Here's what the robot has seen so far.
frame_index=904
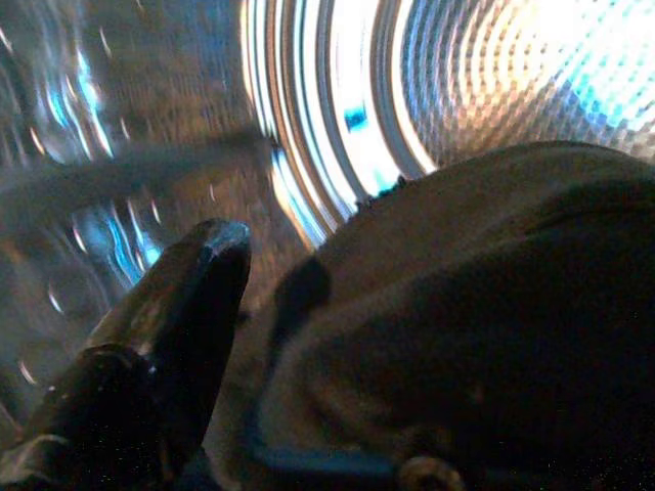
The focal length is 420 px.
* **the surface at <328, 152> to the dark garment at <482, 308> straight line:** 42.4 cm.
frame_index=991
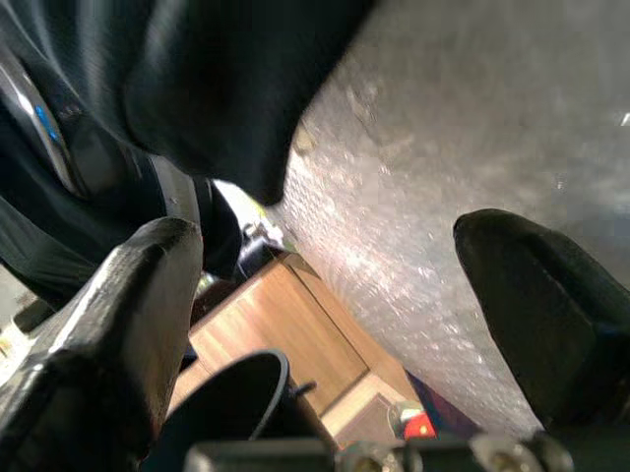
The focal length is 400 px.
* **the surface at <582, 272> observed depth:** 6.6 cm.
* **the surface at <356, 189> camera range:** 16.0 cm.
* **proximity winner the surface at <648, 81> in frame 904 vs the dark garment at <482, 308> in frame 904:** The dark garment at <482, 308> in frame 904.
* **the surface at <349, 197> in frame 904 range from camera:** 49.9 cm.
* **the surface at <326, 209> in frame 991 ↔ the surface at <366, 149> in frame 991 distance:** 8.2 cm.
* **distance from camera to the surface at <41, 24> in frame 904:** 29.4 cm.
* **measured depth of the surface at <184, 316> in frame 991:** 8.8 cm.
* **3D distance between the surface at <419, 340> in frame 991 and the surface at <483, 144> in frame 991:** 15.0 cm.
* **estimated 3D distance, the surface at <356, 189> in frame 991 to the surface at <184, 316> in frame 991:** 9.2 cm.
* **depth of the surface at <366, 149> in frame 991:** 13.2 cm.
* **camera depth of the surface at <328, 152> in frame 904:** 48.2 cm.
